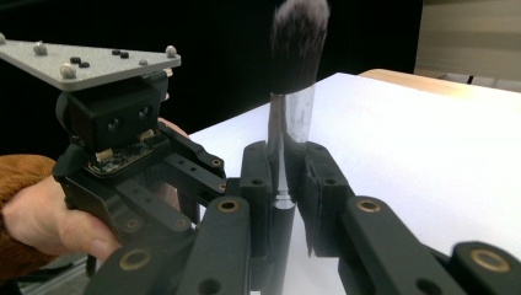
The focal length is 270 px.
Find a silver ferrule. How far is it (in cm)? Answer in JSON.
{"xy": [291, 106], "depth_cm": 7.8}
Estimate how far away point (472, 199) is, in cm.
23.4
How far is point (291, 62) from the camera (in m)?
0.072
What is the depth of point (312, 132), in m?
0.398
